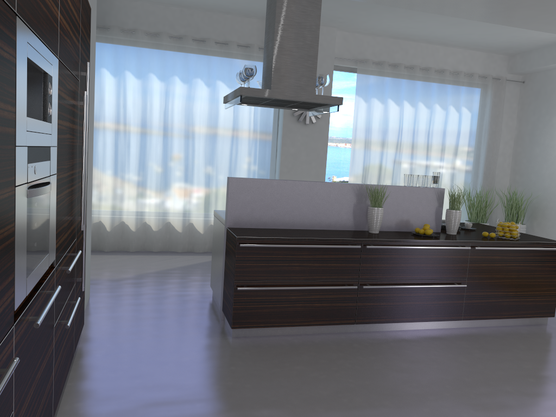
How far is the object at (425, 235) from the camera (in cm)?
460.5
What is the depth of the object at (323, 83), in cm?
465.1
